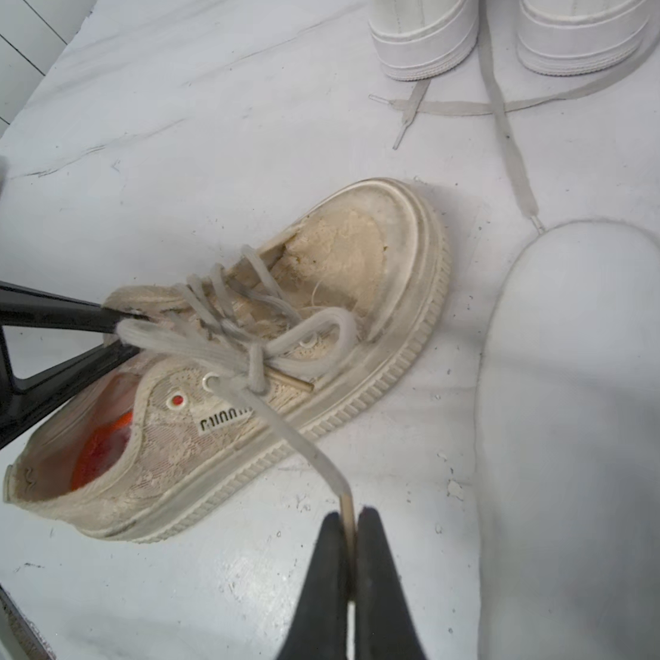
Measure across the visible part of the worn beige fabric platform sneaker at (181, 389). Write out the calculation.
True size ≈ 23.7 cm
Edges: (11, 502), (438, 219)
Size in pixels = √((438 - 11)² + (502 - 219)²) = 512 px
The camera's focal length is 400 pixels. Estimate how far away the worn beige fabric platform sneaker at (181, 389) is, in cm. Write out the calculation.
Distance from the camera = focal length · true size / size in pixels = 400 · 23.7 / 512 = 18.5 cm
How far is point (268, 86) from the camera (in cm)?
36.5
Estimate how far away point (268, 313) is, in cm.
20.8
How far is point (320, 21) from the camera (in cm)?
37.6
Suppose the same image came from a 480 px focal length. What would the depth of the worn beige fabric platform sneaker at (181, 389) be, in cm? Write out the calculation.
Distance from the camera = focal length · true size / size in pixels = 480 · 23.7 / 512 = 22.2 cm
